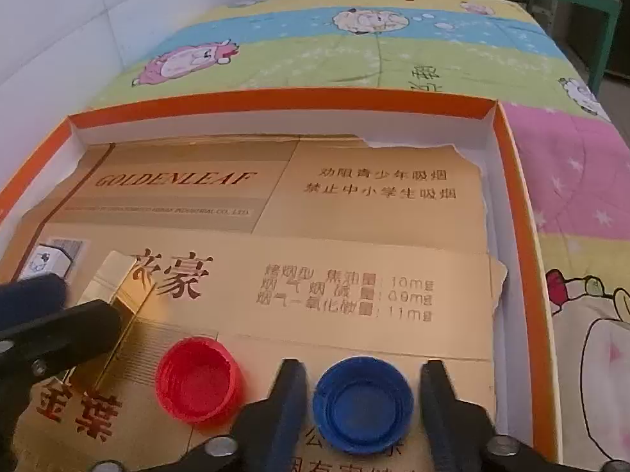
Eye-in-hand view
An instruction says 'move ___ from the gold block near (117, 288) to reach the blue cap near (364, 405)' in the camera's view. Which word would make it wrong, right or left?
left
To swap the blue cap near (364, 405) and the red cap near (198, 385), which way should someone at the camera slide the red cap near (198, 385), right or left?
right
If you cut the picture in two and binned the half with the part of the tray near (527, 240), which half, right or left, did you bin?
right
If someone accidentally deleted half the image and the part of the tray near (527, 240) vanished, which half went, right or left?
right
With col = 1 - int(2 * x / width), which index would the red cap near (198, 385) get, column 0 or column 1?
column 1
